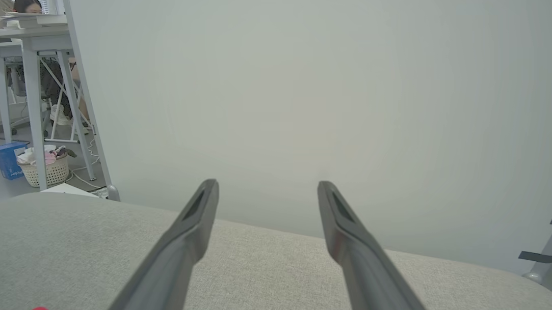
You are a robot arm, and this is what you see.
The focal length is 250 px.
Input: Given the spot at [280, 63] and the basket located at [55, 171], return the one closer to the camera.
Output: the spot at [280, 63]
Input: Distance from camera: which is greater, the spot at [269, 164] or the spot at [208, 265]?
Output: the spot at [269, 164]
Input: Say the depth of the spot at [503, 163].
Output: about 48 cm
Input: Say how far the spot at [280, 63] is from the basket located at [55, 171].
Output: about 149 cm
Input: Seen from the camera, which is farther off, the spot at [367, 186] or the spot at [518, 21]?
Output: the spot at [367, 186]
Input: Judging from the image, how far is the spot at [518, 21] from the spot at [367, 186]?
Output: about 37 cm
